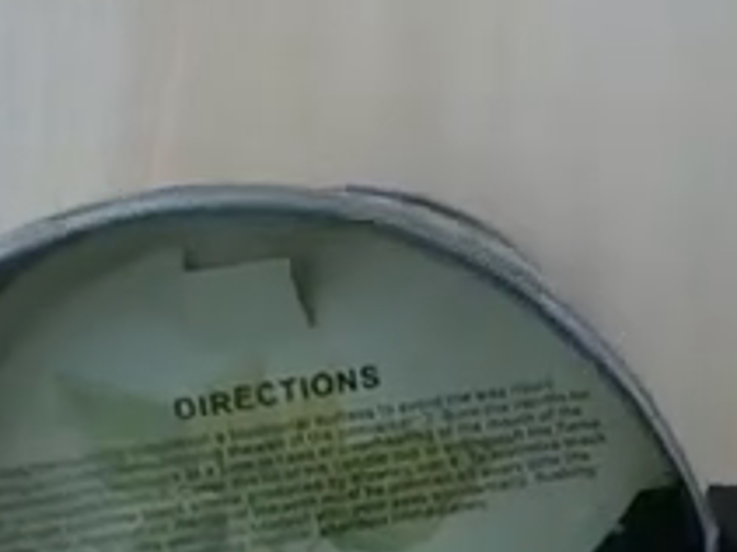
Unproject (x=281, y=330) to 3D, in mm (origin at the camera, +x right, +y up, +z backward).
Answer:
(-8, -6, -120)

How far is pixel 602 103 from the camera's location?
168 millimetres

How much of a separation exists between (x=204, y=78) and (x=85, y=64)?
0.90 inches

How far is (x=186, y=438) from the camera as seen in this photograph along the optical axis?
0.402ft

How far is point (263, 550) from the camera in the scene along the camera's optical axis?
12.3 centimetres

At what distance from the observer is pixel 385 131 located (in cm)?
18.1

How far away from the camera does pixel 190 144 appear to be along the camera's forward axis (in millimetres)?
194

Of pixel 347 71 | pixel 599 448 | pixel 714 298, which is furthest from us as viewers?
pixel 347 71

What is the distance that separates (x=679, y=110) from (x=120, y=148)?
0.093m

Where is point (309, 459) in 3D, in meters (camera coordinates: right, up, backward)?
(-0.006, -0.019, -0.122)

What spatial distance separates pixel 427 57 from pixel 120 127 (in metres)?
0.054

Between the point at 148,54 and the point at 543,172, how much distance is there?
0.236ft

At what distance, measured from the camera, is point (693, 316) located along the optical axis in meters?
0.158

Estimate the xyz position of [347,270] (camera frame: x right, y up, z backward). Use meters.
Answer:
(-0.002, 0.000, -0.118)

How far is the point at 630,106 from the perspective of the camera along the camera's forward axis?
16.7cm

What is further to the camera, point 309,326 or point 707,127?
point 707,127

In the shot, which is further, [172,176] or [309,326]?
[172,176]

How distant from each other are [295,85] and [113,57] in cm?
3.4

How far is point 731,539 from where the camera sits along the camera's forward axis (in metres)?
0.087

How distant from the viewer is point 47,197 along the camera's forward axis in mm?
204

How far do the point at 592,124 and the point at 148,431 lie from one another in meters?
0.082

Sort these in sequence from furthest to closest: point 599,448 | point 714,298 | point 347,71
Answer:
point 347,71
point 714,298
point 599,448

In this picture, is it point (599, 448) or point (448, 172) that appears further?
point (448, 172)
